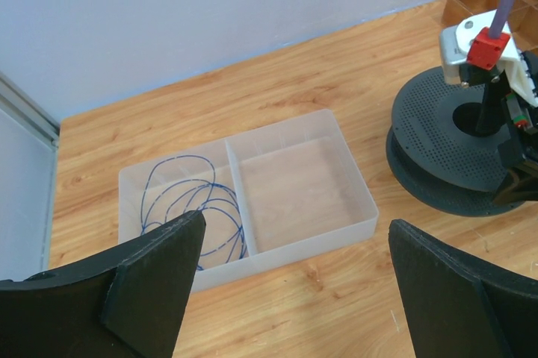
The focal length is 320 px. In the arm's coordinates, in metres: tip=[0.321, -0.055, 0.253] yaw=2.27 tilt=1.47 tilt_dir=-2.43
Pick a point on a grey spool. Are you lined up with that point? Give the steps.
Grey spool: at (444, 162)
Spot straight below the gripper: (328, 323)
Gap right in the image ≈ 0.137 m
Gap up in the image ≈ 0.152 m
Image right, in the arm's axes = (cos(yaw), sin(yaw)) = (cos(2.27), sin(2.27)) = (-0.644, 0.765)
Image up, in the arm's axes = (-sin(yaw), cos(yaw)) = (-0.765, -0.644)
Move = gap right × image right + gap up × image up = 0.137 × (-0.644, 0.765) + 0.152 × (-0.765, -0.644) = (-0.205, 0.007) m
Target = tip + move = (0.321, -0.055) + (-0.205, 0.007) = (0.116, -0.048) m
Length of the move = √((-0.205)² + 0.007²) = 0.205 m
Lined up (within 0.02 m)? 0.205 ≥ 0.02, so no
